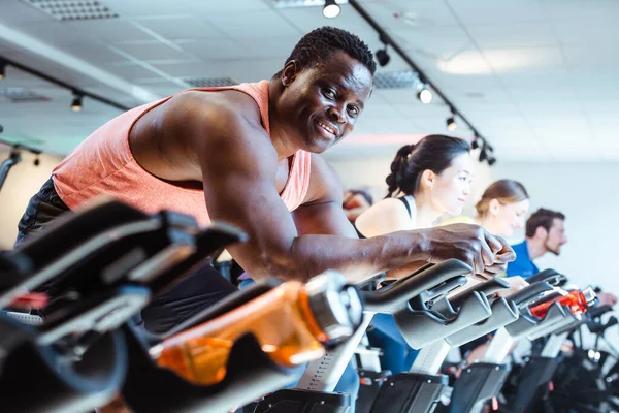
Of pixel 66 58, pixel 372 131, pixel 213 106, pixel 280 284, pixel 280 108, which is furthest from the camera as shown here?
pixel 372 131

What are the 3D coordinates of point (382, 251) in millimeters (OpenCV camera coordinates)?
(115, 71, 1285)

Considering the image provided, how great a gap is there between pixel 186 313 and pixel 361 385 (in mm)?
1175

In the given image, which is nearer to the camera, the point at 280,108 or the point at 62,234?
the point at 62,234

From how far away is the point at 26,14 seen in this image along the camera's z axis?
20.2 ft

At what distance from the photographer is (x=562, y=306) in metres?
2.60

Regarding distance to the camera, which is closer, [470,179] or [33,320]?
[33,320]

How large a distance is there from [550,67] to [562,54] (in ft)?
1.17

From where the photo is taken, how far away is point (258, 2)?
5504 millimetres

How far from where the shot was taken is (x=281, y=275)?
1.23 metres

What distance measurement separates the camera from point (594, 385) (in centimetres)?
568

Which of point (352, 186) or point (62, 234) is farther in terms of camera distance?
point (352, 186)

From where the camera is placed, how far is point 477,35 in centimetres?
589

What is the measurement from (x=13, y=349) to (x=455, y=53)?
6.04 metres

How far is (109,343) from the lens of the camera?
2.31 feet

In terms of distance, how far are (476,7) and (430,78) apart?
1871mm

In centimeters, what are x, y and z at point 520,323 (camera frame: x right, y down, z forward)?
(61, 34, 235)

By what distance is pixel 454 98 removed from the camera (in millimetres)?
7816

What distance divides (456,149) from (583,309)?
101 cm

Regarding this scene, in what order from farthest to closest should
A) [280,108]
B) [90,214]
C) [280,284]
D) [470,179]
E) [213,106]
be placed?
[470,179]
[280,108]
[213,106]
[280,284]
[90,214]

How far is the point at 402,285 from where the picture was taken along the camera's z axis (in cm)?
124

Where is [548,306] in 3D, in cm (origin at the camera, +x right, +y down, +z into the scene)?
(76, 31, 257)

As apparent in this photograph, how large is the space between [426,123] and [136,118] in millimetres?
7746
